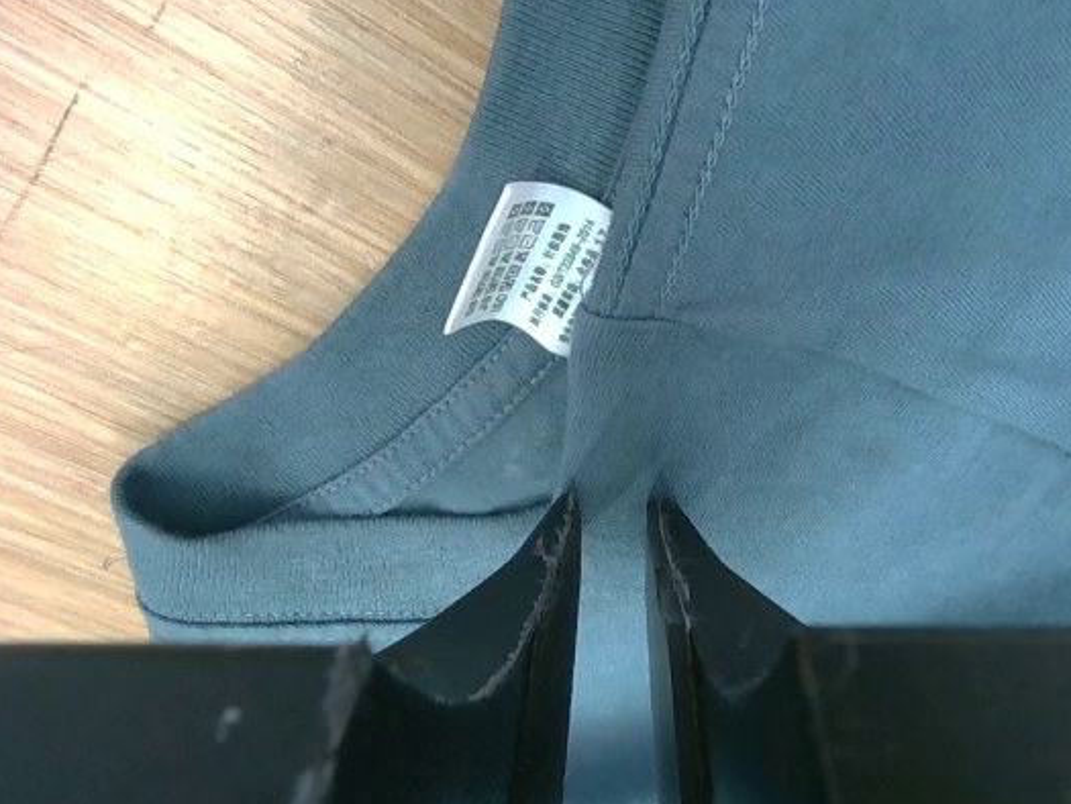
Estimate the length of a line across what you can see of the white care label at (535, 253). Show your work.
Actual size ≈ 2.4 cm
Endpoints: (512, 323), (558, 186)
Size in the image = sqrt((558 - 512)^2 + (323 - 186)^2) = 145 px
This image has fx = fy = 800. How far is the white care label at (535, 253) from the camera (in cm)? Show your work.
Depth = focal length * actual size / size in the image = 800 * 2.4 / 145 = 13.2 cm
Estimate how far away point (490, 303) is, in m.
0.134
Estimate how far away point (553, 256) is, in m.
0.131
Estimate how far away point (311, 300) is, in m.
0.131
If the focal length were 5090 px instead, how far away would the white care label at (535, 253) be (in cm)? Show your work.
Depth = focal length * actual size / size in the image = 5090 * 2.4 / 145 = 84.2 cm
